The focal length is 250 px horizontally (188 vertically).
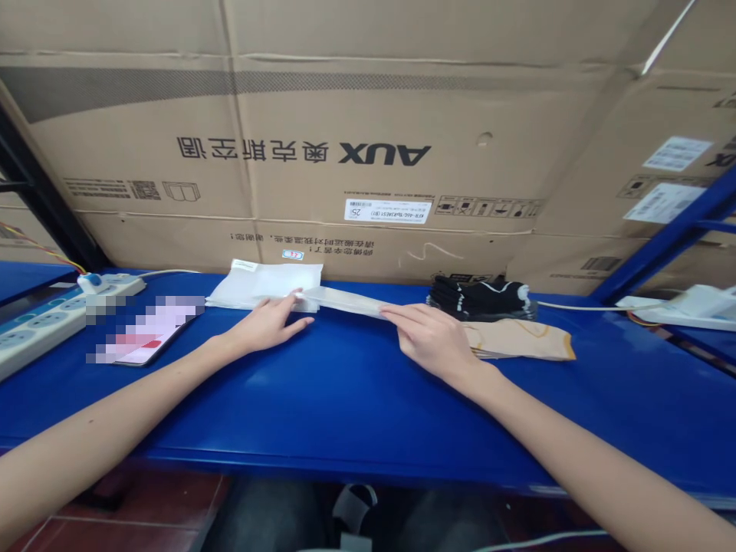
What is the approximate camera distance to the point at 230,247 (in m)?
0.48

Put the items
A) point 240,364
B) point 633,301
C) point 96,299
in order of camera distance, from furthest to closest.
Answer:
1. point 633,301
2. point 96,299
3. point 240,364

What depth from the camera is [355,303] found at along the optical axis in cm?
37.4

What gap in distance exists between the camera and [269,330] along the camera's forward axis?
0.32 metres

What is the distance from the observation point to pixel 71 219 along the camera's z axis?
1.324 ft

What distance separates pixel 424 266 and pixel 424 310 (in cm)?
25.7

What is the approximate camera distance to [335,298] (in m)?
0.39

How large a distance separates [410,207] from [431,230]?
7.1 cm

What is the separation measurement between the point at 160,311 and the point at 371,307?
1.495ft

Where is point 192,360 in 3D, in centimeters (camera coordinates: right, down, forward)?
(-19.7, 12.6, 24.8)

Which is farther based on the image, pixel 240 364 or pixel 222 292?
pixel 222 292

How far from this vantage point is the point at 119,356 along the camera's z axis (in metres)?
0.28

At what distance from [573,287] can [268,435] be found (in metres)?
0.70

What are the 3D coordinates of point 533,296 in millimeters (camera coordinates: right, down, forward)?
(365, 60, 623)

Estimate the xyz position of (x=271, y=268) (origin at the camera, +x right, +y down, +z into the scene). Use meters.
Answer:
(-0.201, -0.021, 0.487)

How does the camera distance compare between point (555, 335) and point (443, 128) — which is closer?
point (443, 128)

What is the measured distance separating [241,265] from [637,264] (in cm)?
81.4

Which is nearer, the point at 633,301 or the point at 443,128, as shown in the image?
the point at 443,128

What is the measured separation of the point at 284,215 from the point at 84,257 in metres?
0.47

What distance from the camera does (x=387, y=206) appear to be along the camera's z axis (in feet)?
1.43

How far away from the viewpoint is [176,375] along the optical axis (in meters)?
0.23

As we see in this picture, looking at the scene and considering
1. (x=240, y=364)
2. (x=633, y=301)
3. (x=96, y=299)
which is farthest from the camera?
(x=633, y=301)

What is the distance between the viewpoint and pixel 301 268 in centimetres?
49.2
